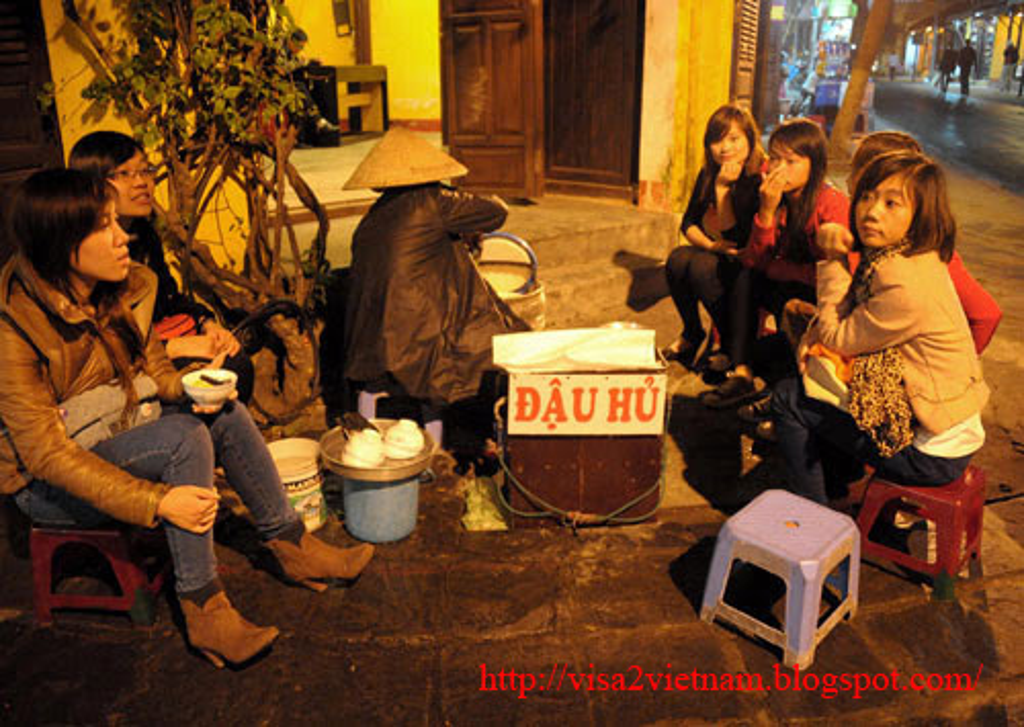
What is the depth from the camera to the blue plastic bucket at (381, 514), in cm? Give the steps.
Edge pixels: (343, 510), (419, 510)
Actual size across the line of sight ≈ 33.7 cm
Size in the image = 419 − 343 = 76 px
Focal length ≈ 860 px
Distance from the camera = focal length × actual size / size in the image = 860 × 33.7 / 76 = 381.3 cm
